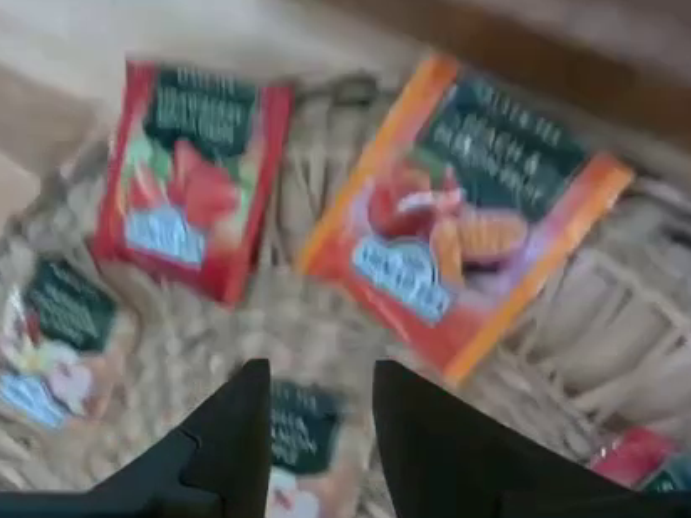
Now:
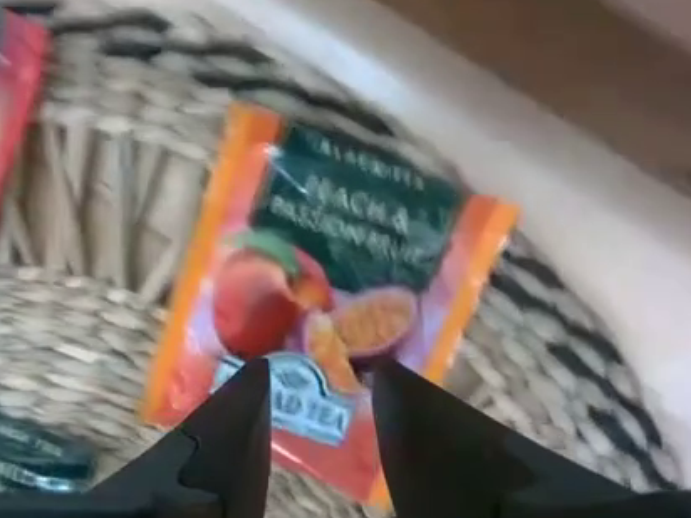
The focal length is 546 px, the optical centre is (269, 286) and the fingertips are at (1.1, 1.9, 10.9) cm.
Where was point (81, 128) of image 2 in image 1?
[318, 159]
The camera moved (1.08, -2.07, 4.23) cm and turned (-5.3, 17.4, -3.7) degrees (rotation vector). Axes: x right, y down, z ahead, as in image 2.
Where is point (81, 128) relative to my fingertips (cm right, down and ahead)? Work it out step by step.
Same point in image 1: (318, 159)
Lens distortion: small
Without the rotation = (318, 159) rotated by (5.3, -17.4, 3.7) degrees = (160, 100)
Disparity in x = 160 - 81 = 79 px
Pixels from centre = 160 - 269 = -109 px
Depth = (focal length * move right - pixels from centre * move ahead) / disparity = (546 * 1.08 - (-109) * 4.23) / 79 = (589.68 - (-461.07)) / 79 = 1050.75 / 79 = 13.3 cm
Right of the camera = (x - centre x) * depth / focal length = (81 - 269) * 13.3 / 546 = -4.6 cm
Down from the camera = (y - centre y) * depth / focal length = (128 - 286) * 13.3 / 546 = -3.8 cm
From the fingertips = (right, down, depth) - fingertips = (-4.6, -3.8, 13.3) - (1.1, 1.9, 10.9) = (-5.7, -5.7, 2.4) cm
Between the fingers? no
